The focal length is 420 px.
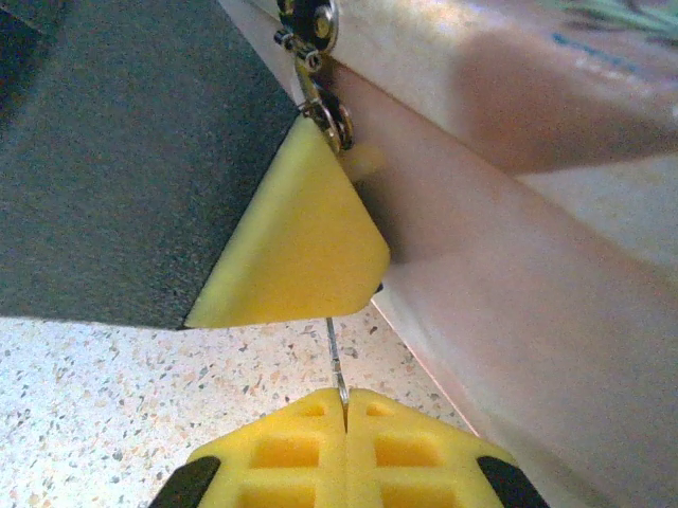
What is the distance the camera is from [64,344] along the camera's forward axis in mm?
190

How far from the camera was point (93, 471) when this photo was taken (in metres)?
0.15

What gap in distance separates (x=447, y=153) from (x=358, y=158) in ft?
0.08

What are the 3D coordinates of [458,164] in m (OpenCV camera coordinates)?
(0.018, -0.014, 0.062)

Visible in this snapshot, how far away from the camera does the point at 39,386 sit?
0.588 feet

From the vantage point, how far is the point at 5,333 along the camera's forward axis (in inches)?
7.98

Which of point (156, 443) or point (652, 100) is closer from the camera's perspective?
point (652, 100)

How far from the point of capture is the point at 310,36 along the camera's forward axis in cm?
7.2

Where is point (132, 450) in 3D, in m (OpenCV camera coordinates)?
(-0.077, 0.071, 0.152)

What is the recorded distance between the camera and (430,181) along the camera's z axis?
6.9cm

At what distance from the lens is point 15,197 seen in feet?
0.16

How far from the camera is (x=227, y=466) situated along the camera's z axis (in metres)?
0.06

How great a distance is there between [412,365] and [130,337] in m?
0.12

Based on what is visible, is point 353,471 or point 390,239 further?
point 390,239

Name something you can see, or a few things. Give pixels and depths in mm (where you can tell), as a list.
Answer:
- pink box [509, 297]
- key [334, 355]
- padlock [320, 101]: 80 mm

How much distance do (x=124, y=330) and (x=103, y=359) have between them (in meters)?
0.01

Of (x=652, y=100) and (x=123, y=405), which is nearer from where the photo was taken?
(x=652, y=100)
